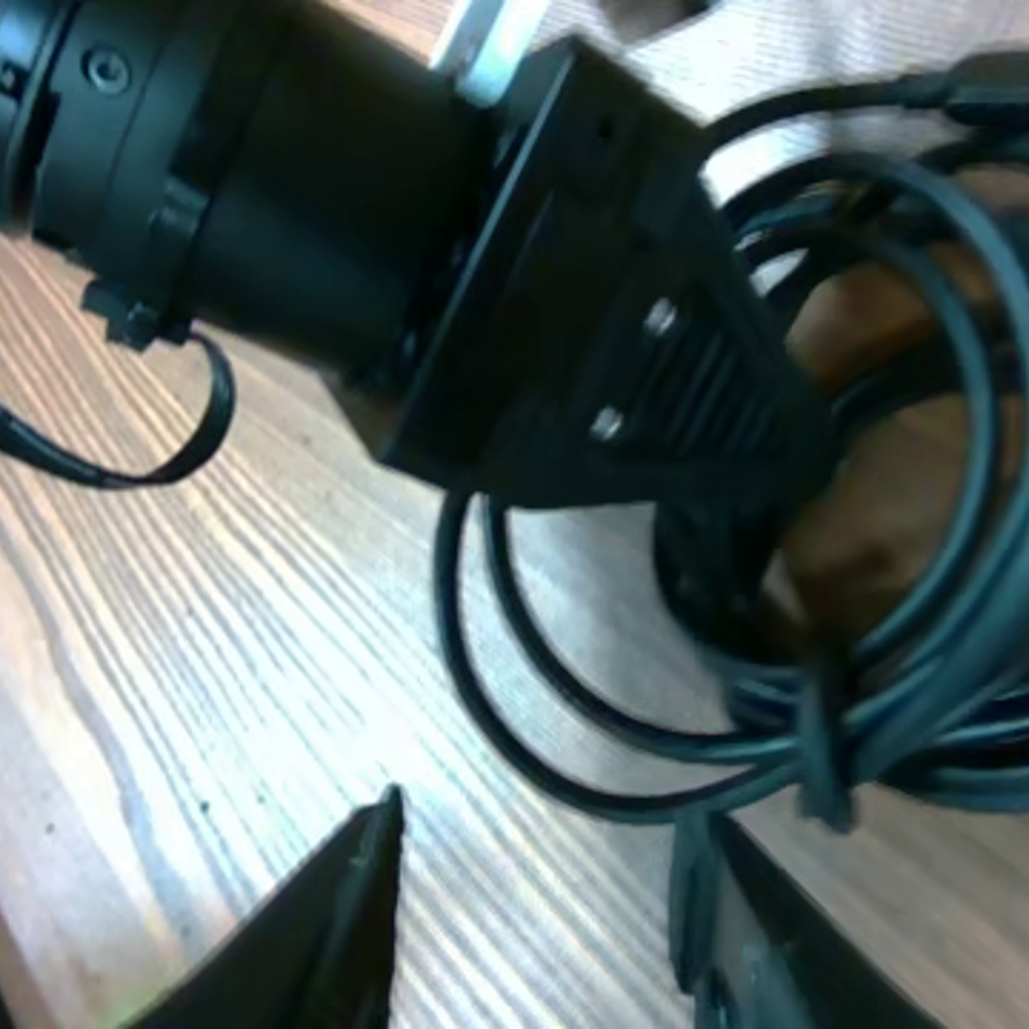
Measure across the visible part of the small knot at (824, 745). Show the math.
Real size ≈ 2.7 cm
Edge pixels: (820, 665), (829, 828)
Size in the image = √((829 - 820)² + (828 - 665)²) = 163 px
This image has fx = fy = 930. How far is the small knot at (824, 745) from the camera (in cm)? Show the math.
Distance from the camera = focal length · real size / size in the image = 930 · 2.7 / 163 = 15.4 cm
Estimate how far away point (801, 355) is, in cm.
22.0
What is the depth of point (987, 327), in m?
0.187
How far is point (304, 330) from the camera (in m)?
0.145
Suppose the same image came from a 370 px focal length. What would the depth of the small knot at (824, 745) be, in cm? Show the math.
Distance from the camera = focal length · real size / size in the image = 370 · 2.7 / 163 = 6.1 cm
